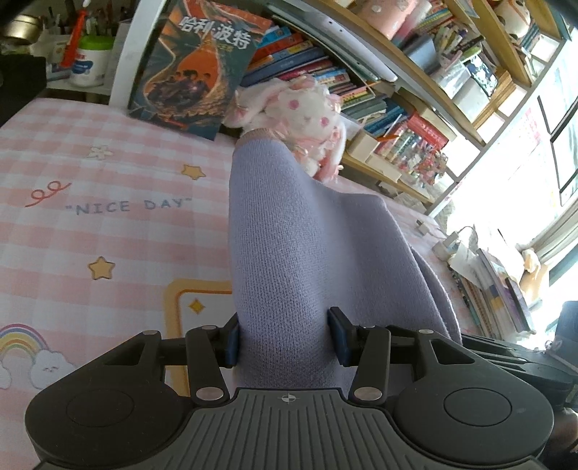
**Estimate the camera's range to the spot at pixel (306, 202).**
approx. 17.1cm

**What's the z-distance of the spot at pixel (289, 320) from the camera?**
approx. 11.8cm

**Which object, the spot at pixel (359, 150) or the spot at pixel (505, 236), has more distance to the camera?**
the spot at pixel (505, 236)

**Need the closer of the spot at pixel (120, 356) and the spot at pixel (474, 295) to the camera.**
the spot at pixel (120, 356)

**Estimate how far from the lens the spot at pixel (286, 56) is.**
approx. 45.4cm

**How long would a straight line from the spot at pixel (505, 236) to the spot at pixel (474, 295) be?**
approx. 179.5cm

